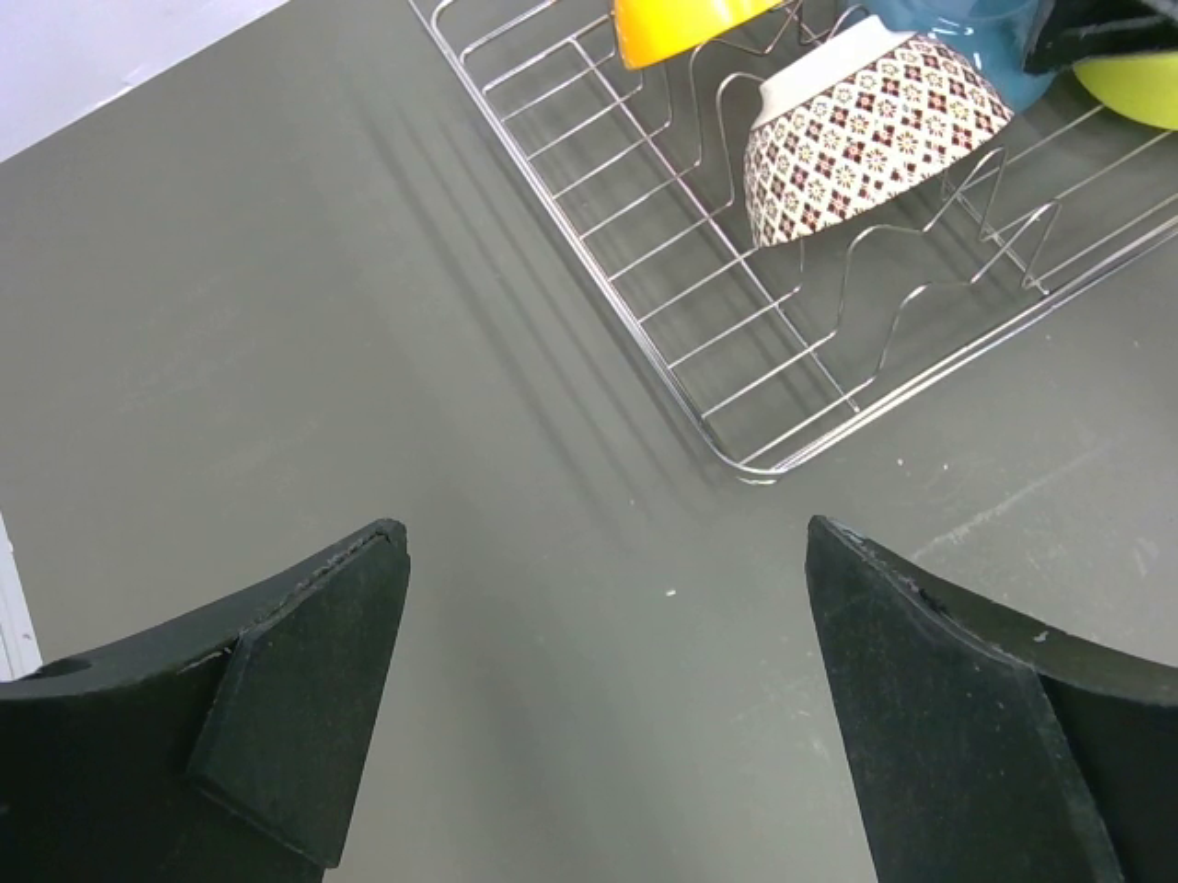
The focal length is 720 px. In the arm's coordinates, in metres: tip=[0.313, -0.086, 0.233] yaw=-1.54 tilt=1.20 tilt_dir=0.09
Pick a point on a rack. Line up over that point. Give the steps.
Rack: at (737, 396)
Where the gripper would land: (671, 619)
Gap right in the image ≈ 0.038 m
Gap up in the image ≈ 0.112 m
Image right, in the arm's axes = (cos(yaw), sin(yaw)) = (cos(-1.54), sin(-1.54)) = (0.031, -1.000)
Image up, in the arm's axes = (-sin(yaw), cos(yaw)) = (1.000, 0.031)
Move = gap right × image right + gap up × image up = 0.038 × (0.031, -1.000) + 0.112 × (1.000, 0.031) = (0.113, -0.035) m
Goal = tip + move = (0.313, -0.086) + (0.113, -0.035) = (0.426, -0.121) m
Length of the move = √(0.113² + (-0.035)²) = 0.118 m
Lined up to begin with (within 0.02 m)? 0.118 ≥ 0.02, so no
